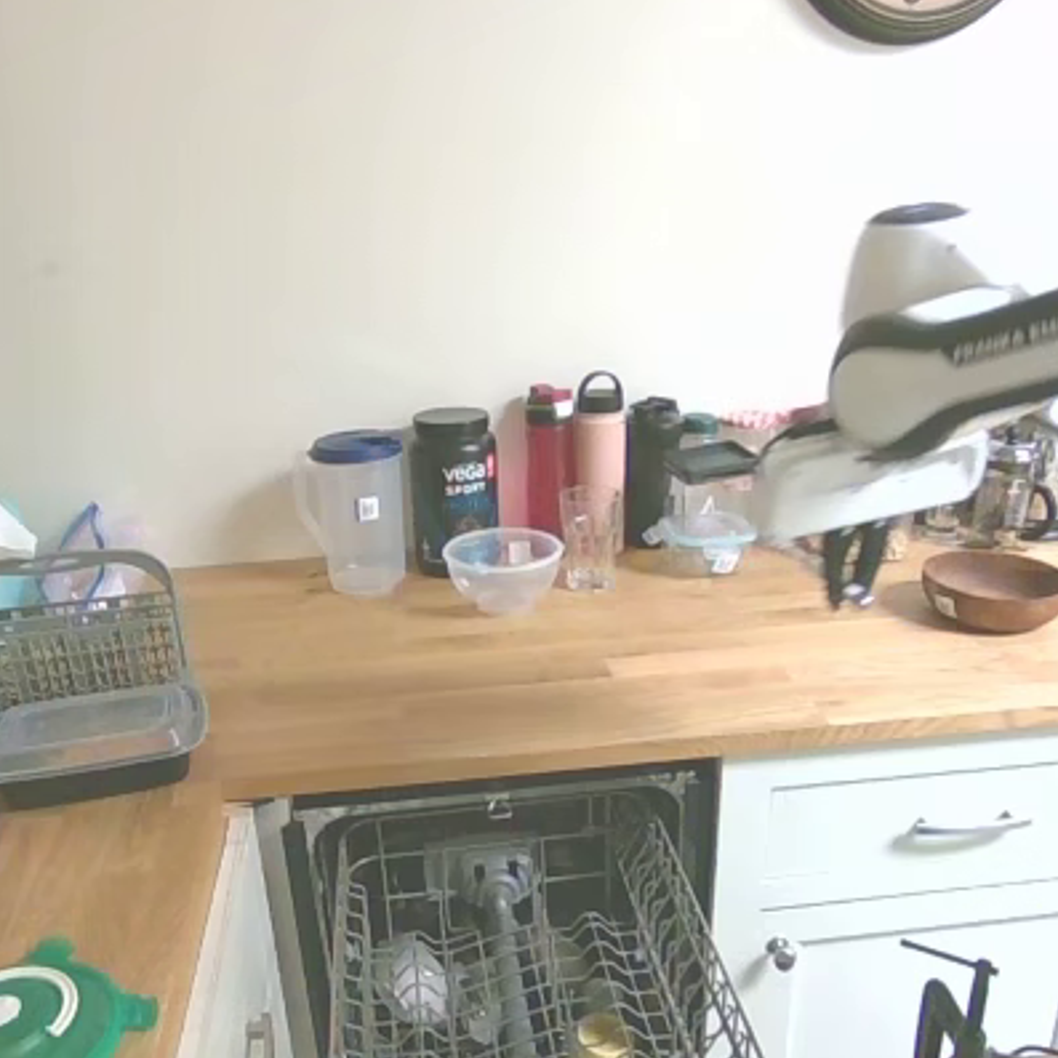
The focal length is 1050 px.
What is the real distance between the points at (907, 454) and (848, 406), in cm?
12.6
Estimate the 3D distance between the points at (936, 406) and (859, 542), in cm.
27.1
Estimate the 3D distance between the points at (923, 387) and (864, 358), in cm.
5.4
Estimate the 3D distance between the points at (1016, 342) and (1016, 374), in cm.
1.9
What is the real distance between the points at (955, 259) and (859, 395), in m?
0.123
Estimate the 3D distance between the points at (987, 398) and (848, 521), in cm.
24.1
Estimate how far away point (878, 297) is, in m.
0.759
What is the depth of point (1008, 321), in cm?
62.5
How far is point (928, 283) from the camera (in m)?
0.741
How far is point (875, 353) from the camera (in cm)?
69.4
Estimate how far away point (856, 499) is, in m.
0.870
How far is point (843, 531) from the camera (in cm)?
89.6
